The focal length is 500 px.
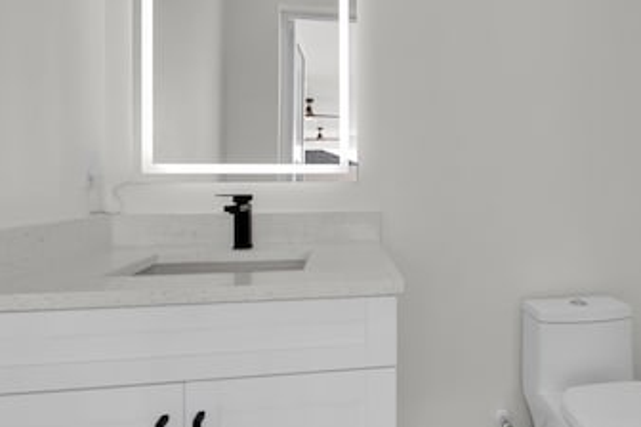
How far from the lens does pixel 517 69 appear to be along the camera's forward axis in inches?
64.0

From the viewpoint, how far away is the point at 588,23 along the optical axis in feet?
5.30

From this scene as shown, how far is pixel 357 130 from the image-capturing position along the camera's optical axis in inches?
65.0

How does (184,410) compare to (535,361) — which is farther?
(535,361)

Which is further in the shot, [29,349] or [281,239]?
[281,239]

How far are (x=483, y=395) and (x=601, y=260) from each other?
647 millimetres

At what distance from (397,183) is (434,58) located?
45 cm

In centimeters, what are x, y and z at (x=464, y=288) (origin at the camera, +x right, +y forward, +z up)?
(51, 167, -26)

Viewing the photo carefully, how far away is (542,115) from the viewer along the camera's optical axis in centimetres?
163

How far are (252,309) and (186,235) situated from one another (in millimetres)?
679

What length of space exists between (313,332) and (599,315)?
1.00 metres

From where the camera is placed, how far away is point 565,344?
1487 mm

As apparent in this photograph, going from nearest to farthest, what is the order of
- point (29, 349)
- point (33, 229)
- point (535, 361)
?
point (29, 349)
point (33, 229)
point (535, 361)

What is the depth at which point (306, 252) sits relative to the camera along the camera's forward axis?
1.52 m

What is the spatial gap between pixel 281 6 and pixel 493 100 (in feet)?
2.54

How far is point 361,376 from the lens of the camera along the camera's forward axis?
105 cm

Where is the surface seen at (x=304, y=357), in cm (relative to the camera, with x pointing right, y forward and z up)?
(-2, 105, -29)

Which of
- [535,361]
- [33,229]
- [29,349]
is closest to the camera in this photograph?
[29,349]

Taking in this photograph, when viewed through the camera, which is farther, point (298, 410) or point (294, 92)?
point (294, 92)

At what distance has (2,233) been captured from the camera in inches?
46.5

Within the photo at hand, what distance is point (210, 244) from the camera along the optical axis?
5.42 ft

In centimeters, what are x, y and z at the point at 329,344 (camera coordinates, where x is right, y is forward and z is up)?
(3, 105, -26)

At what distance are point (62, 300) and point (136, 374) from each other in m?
0.19
